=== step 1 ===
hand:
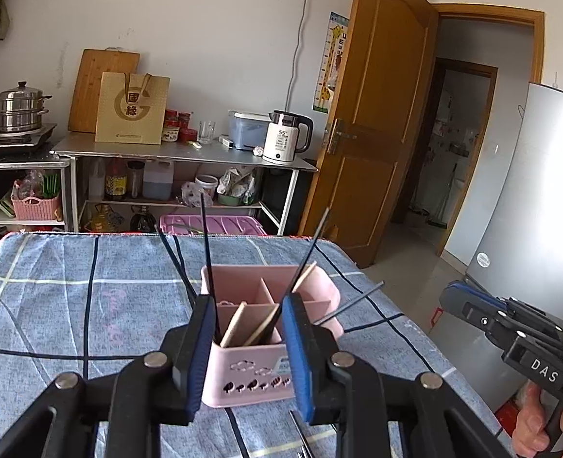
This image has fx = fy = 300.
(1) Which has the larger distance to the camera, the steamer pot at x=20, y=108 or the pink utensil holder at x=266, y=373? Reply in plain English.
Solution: Between the pink utensil holder at x=266, y=373 and the steamer pot at x=20, y=108, the one that lies farther from the camera is the steamer pot.
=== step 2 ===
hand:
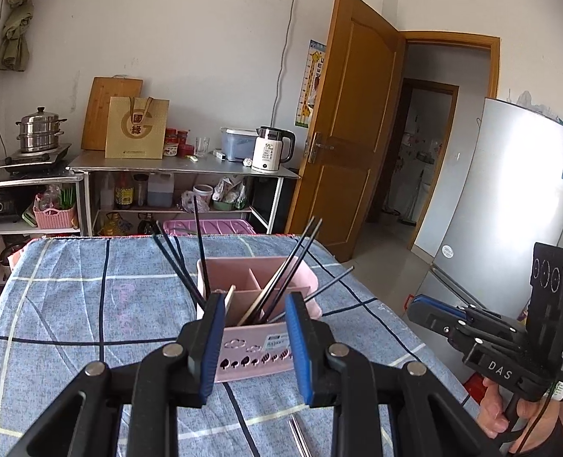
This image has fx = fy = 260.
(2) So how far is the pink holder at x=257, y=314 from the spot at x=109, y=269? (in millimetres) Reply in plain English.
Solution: In the real scene, the pink holder at x=257, y=314 and the spot at x=109, y=269 are separated by 321 millimeters, point to point.
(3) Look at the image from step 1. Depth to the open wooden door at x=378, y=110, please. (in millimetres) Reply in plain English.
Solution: Seen from the camera, the open wooden door at x=378, y=110 lies at a depth of 1498 millimeters.
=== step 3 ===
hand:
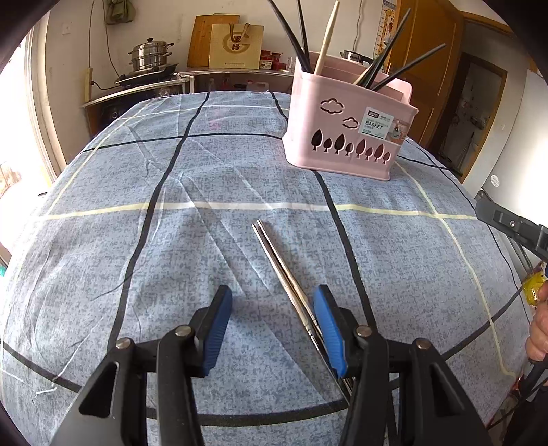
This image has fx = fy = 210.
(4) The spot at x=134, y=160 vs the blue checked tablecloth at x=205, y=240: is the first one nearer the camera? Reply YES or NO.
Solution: NO
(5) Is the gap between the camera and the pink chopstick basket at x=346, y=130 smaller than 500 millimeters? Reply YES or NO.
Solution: YES
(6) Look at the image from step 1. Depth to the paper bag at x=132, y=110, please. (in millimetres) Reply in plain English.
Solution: Looking through the camera, the paper bag at x=132, y=110 is about 1106 millimeters away.
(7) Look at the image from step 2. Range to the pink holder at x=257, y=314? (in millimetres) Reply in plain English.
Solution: The picture puts the pink holder at x=257, y=314 at a depth of 311 millimeters.
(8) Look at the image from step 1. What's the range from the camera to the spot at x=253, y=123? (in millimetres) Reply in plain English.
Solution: From the lens, the spot at x=253, y=123 is about 1433 millimeters away.
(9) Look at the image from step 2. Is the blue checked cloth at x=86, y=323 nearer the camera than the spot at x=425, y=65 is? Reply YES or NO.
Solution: YES
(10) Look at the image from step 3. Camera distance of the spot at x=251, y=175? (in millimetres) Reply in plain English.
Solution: Seen from the camera, the spot at x=251, y=175 lies at a depth of 202 millimeters.
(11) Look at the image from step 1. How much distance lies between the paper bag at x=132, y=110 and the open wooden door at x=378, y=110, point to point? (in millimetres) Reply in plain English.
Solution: Between the paper bag at x=132, y=110 and the open wooden door at x=378, y=110, the distance is 1247 millimeters.
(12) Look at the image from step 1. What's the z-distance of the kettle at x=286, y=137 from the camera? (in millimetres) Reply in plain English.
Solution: Seen from the camera, the kettle at x=286, y=137 lies at a depth of 1295 millimeters.
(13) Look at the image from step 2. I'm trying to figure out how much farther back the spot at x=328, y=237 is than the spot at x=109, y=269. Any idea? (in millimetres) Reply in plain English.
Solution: Compared with the spot at x=109, y=269, the spot at x=328, y=237 is farther from the lens by 1478 millimeters.
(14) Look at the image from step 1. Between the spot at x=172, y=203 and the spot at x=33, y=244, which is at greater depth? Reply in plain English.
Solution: Of the spot at x=172, y=203 and the spot at x=33, y=244, the camera is farther from the spot at x=172, y=203.
